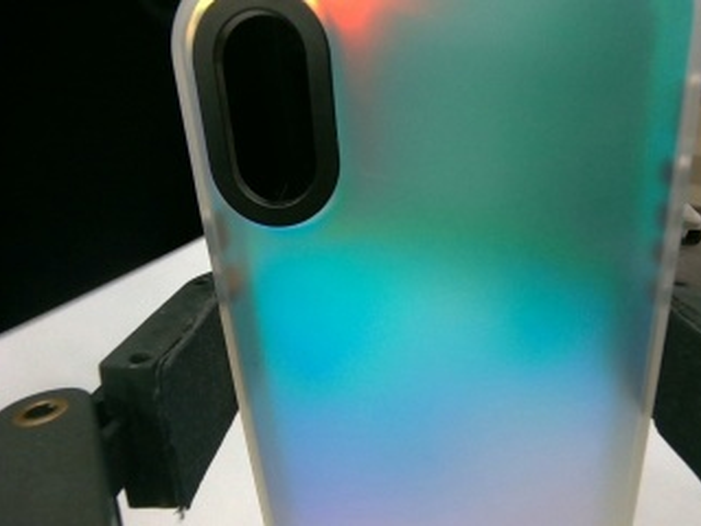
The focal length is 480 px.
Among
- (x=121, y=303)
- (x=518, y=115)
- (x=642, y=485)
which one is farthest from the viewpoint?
(x=121, y=303)

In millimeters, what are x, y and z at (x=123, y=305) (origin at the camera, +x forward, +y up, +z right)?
(490, -42, -222)

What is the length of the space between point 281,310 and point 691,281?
1.75 m

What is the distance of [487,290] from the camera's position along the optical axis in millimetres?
65

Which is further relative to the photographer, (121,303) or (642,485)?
(121,303)

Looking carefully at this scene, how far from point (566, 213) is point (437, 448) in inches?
1.69

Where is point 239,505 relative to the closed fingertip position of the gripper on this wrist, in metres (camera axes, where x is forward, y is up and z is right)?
(0.179, -0.138, -0.084)

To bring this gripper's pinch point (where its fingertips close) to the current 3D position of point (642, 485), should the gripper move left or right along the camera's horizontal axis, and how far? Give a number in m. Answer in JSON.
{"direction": "right", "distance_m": 0.155}

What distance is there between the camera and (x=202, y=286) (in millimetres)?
84

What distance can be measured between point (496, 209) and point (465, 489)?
0.162 feet

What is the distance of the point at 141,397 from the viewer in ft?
0.22

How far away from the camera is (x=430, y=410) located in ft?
0.24

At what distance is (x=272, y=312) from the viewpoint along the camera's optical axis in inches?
2.80

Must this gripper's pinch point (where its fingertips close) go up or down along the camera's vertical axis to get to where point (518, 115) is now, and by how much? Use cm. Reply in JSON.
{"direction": "up", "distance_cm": 2.4}

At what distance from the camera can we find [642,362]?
6.8 cm

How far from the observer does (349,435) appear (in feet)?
0.26

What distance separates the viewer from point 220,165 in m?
0.06

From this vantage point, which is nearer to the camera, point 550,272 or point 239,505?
point 550,272

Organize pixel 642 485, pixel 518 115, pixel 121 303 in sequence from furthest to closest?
pixel 121 303 > pixel 642 485 > pixel 518 115

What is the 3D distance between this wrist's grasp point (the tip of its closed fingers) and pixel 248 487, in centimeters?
24.3

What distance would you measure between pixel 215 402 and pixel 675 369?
7.6 cm

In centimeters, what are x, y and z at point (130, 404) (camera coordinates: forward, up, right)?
(6.7, -1.9, -2.9)

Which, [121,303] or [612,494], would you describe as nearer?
[612,494]

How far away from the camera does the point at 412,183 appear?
61 millimetres

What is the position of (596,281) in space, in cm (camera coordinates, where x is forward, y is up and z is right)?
(6.3, -0.3, 3.4)
